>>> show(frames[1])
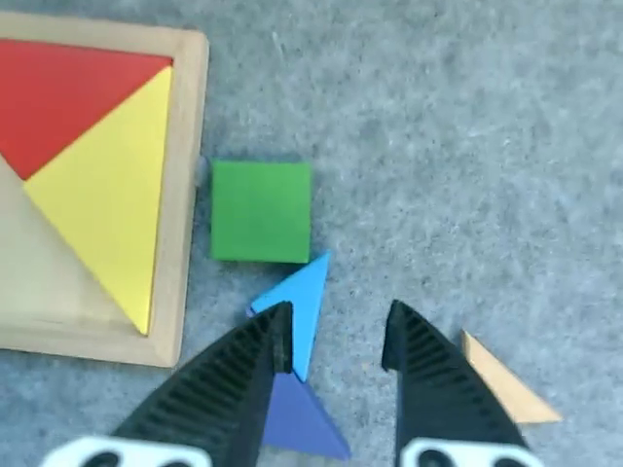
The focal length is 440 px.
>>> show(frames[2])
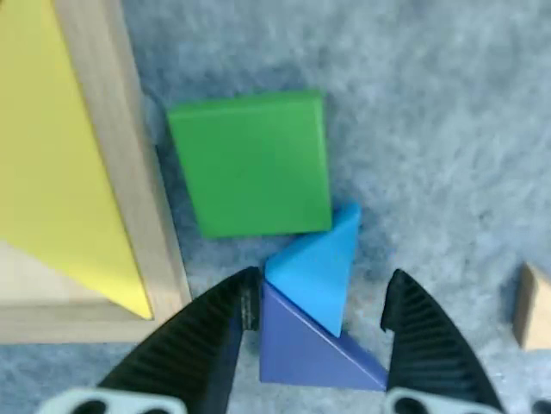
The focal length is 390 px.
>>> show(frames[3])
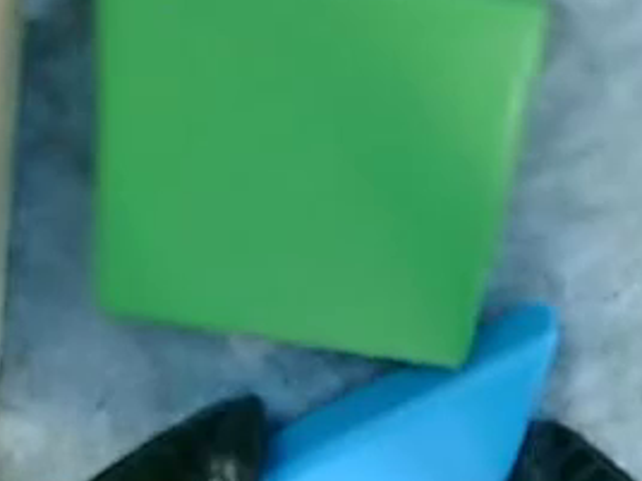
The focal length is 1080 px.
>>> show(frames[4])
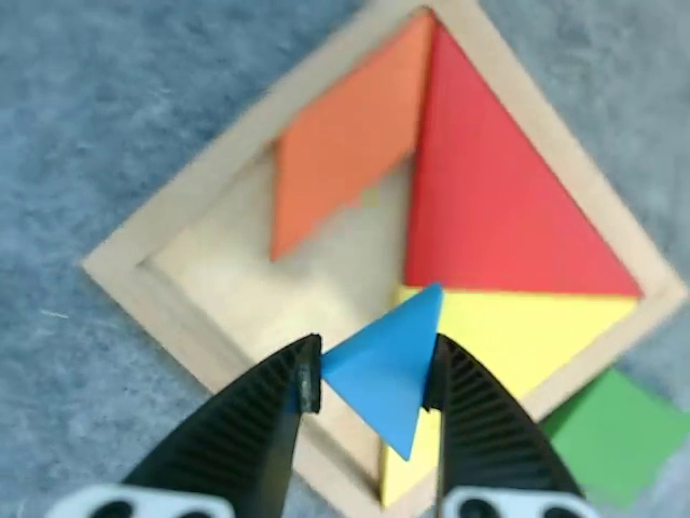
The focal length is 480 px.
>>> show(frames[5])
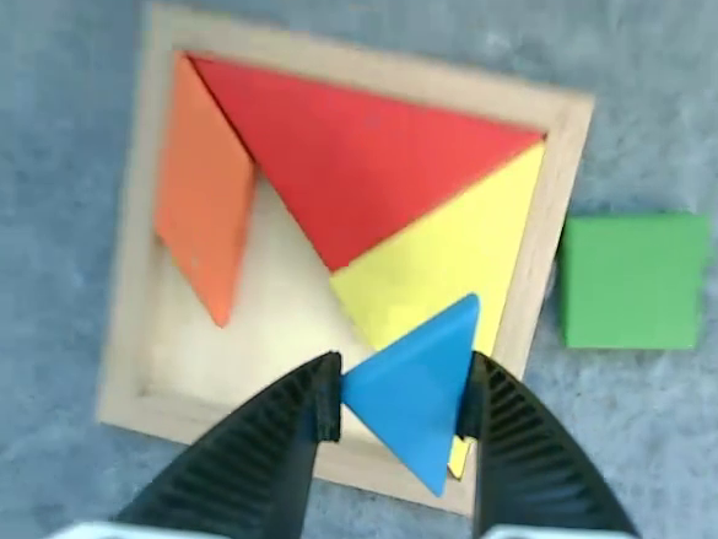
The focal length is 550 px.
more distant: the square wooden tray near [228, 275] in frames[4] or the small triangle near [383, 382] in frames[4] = square wooden tray
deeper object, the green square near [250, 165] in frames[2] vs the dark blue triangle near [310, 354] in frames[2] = dark blue triangle
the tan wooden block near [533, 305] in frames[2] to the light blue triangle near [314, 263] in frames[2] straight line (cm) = 6.9
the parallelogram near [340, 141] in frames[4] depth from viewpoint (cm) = 12.6
